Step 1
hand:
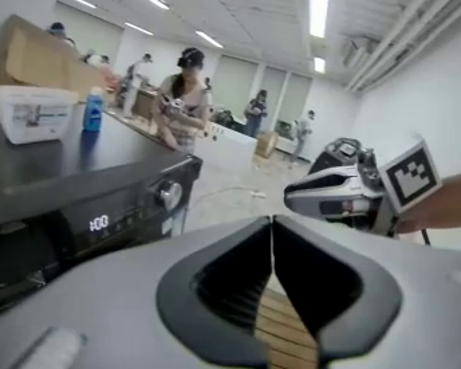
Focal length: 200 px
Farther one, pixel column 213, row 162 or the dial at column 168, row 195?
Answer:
Pixel column 213, row 162.
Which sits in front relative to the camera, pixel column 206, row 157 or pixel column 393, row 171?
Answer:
Pixel column 393, row 171.
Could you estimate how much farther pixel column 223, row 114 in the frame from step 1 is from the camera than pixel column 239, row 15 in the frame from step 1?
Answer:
5.5ft.
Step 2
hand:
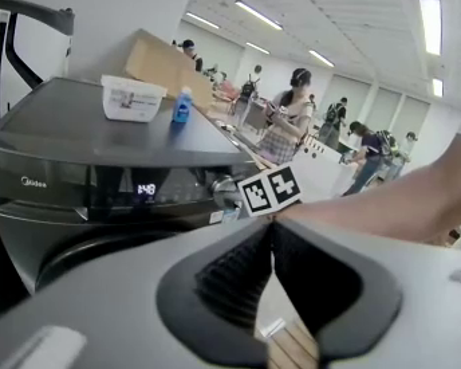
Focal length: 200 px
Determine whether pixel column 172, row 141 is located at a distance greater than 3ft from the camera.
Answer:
No.
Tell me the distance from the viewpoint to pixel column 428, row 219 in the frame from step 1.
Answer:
0.6ft.
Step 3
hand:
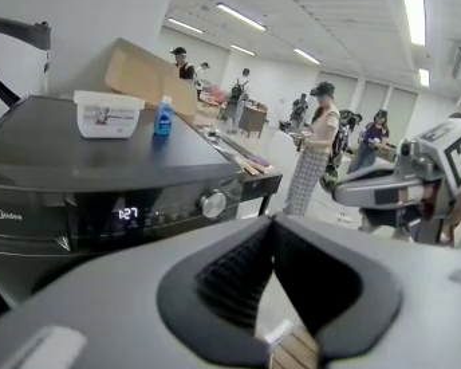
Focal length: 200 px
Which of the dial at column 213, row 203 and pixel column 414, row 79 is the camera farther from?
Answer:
Pixel column 414, row 79.
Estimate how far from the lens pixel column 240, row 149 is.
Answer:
5.0ft.
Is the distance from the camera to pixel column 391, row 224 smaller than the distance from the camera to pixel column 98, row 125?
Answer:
Yes.
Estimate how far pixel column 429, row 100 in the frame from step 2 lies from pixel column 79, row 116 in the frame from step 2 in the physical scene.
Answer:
17.5ft.
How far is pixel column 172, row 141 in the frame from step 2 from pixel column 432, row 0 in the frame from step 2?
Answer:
6.7ft.
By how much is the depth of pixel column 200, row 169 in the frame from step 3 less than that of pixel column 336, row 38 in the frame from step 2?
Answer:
8.2ft.
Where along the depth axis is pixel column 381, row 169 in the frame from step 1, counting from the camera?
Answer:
0.6ft.
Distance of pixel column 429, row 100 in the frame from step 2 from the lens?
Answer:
9.1ft.
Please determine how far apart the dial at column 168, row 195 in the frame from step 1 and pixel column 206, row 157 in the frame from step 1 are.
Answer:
10.9ft.
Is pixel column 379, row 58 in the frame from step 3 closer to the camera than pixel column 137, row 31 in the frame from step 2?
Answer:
No.
